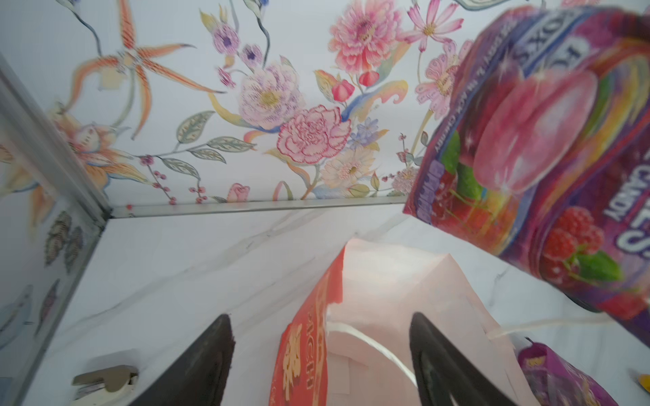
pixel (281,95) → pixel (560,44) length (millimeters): 378
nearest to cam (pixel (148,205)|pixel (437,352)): pixel (437,352)
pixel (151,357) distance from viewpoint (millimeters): 326
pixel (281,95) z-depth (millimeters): 410
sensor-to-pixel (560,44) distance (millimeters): 91
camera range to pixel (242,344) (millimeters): 354
